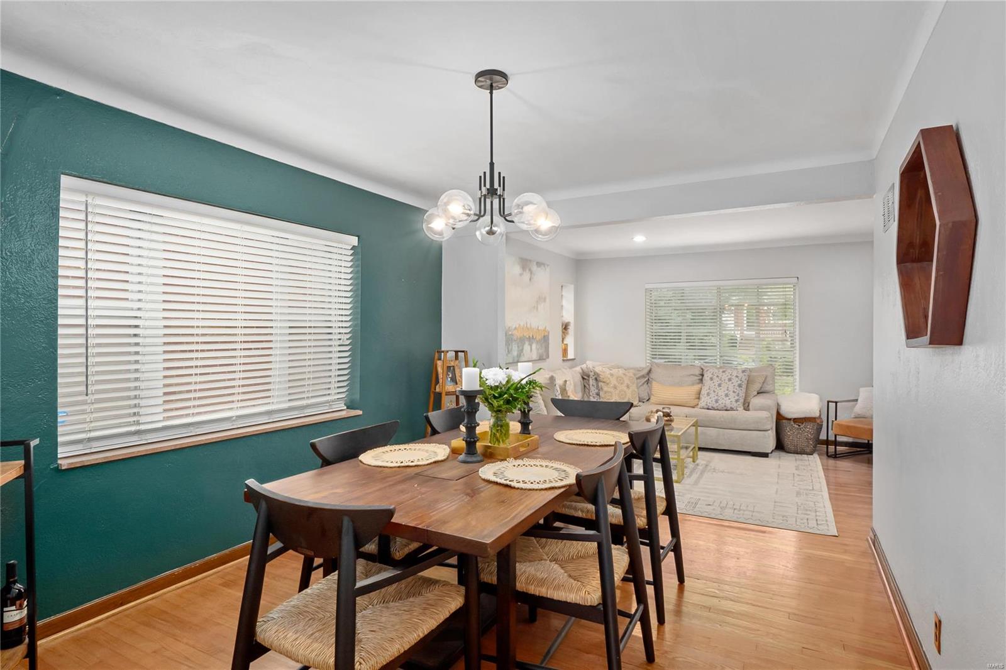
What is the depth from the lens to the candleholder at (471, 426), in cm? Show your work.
Edges: (469, 389), (470, 463)
True size parallel to the image plane ~ 29.3 cm
Apparent size = sqrt((470 - 469)**2 + (463 - 389)**2) = 74 px
Focal length ~ 560 px
Depth = focal length * true size / apparent size = 560 * 29.3 / 74 = 221.7 cm
